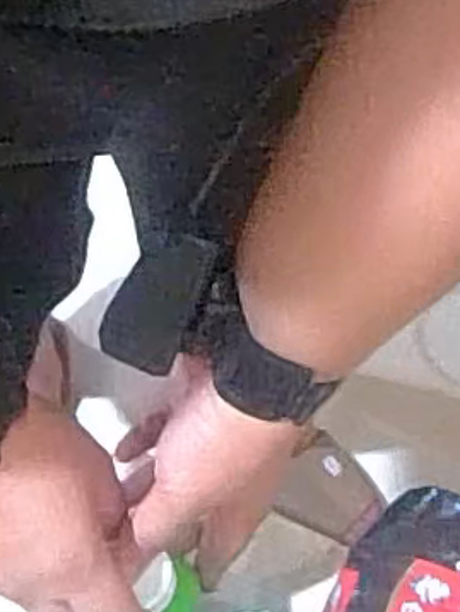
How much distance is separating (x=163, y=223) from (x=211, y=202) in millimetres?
21

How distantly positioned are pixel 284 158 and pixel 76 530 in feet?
0.588

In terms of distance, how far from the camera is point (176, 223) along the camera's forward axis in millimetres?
400

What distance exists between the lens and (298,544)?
23.84 inches

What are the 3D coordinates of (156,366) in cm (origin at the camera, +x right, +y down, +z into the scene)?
(-3.1, 2.6, 42.6)

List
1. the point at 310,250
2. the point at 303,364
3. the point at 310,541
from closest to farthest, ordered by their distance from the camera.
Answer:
the point at 310,250 → the point at 303,364 → the point at 310,541

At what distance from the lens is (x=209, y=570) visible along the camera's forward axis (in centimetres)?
51.3

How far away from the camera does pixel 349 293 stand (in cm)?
35.9

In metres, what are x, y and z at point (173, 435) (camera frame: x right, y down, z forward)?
(-0.025, 0.058, 0.446)

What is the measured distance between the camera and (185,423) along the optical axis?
17.33 inches

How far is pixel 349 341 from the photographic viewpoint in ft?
1.250

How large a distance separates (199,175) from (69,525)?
0.155m

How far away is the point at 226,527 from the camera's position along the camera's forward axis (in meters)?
0.485

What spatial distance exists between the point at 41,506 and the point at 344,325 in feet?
0.489

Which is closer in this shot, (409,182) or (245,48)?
(409,182)

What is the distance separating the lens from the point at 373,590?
0.446 meters

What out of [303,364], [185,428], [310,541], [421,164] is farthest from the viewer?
[310,541]

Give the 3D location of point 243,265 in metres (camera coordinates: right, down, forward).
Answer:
(0.006, -0.016, 0.393)

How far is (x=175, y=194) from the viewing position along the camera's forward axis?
1.313 feet

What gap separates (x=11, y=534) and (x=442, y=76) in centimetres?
25.7

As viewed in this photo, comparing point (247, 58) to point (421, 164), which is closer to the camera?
point (421, 164)

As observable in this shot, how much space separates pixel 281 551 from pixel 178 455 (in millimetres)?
188
